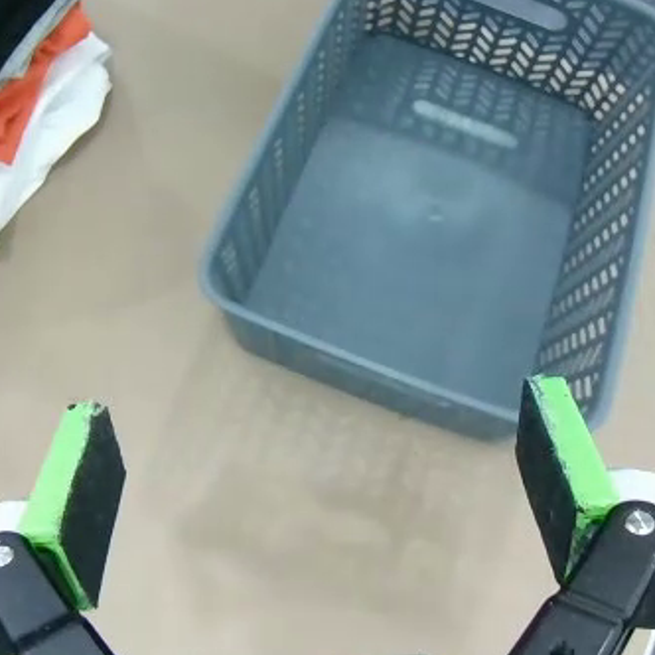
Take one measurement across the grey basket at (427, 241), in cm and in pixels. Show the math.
Physical span ≈ 22.0 cm
Opposite edges: (274, 111), (640, 252)
Span in pixels = √((640 - 274)² + (252 - 111)²) = 392 px
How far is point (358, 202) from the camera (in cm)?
51.0
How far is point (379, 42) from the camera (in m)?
0.566
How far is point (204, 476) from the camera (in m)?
0.430
